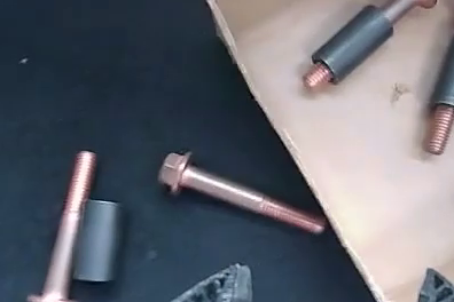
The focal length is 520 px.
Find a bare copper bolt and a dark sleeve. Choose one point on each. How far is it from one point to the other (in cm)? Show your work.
Bare copper bolt: pixel (242, 192), depth ≈ 22.7 cm
Dark sleeve: pixel (98, 241), depth ≈ 21.7 cm
Offset in the image plane ≈ 6.3 cm
Depth offset = 22.7 - 21.7 = 1.0 cm
Distance = sqrt(offset in the image plane^2 + depth offset^2) = sqrt(6.3^2 + 1.0^2) = 6.4 cm
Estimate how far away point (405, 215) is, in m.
0.23
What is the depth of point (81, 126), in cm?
24.0
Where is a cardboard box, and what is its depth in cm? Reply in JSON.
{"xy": [370, 237], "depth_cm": 23.0}
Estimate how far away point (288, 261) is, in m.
0.23
